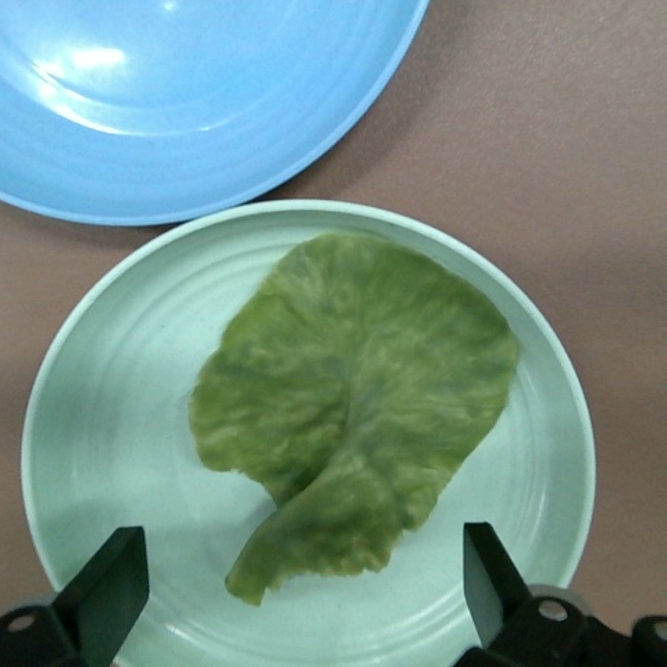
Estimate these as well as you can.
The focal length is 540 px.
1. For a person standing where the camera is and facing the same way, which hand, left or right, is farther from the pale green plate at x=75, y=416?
Right
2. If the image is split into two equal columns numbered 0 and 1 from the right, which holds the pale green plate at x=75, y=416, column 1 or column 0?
Column 1
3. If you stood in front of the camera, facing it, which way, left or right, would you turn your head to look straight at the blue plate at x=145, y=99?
Right
